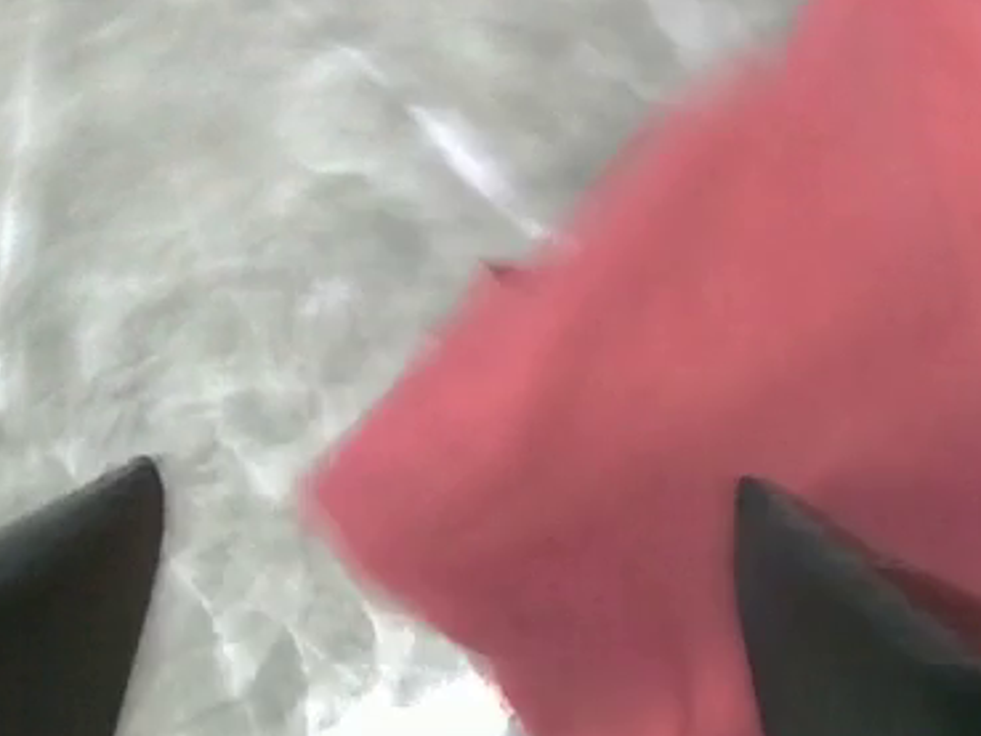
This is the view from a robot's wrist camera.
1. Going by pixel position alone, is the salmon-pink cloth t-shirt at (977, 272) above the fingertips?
yes
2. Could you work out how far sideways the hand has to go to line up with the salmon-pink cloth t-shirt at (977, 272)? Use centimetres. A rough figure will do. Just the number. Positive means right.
11
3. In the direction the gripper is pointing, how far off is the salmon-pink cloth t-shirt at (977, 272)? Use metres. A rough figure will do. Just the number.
0.08
